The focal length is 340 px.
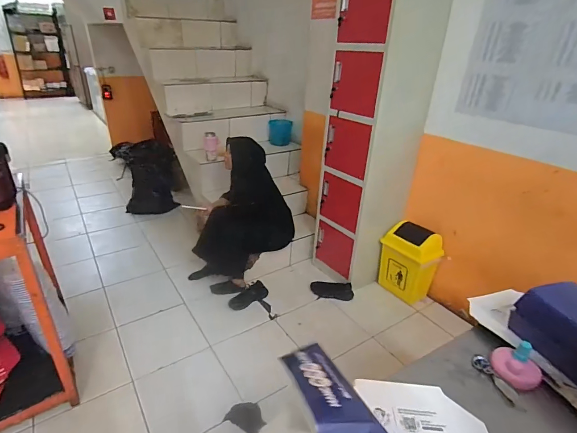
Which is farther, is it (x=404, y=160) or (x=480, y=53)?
(x=404, y=160)

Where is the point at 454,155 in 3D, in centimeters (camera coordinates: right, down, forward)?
(85.2, -31.8, 181.2)

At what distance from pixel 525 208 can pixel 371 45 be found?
1.056 m

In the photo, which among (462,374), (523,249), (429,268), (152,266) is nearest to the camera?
(462,374)

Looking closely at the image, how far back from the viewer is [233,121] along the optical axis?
2.574 metres

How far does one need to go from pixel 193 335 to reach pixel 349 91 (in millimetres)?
1533

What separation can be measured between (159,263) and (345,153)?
1.408 m

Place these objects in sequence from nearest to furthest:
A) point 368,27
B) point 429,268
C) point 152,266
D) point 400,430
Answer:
point 400,430
point 368,27
point 429,268
point 152,266

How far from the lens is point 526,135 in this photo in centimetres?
161.2

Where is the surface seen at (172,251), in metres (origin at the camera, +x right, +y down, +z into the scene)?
(-0.836, 0.246, 2.379)

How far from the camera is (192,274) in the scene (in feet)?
7.050

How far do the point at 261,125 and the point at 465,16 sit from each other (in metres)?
1.473

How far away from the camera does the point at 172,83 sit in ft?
8.229

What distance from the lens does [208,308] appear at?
198.1 cm

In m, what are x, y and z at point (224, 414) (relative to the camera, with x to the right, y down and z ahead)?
(-0.277, 0.852, 1.446)

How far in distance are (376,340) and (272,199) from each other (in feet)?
3.319

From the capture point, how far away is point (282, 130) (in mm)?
2719

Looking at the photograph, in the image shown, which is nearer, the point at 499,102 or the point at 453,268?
the point at 499,102

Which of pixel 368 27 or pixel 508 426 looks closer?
pixel 508 426

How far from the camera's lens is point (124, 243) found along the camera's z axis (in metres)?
2.490

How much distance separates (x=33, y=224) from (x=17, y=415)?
82.7cm

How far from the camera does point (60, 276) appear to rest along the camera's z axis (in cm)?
207.2

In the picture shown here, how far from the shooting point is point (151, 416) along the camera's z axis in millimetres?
1397
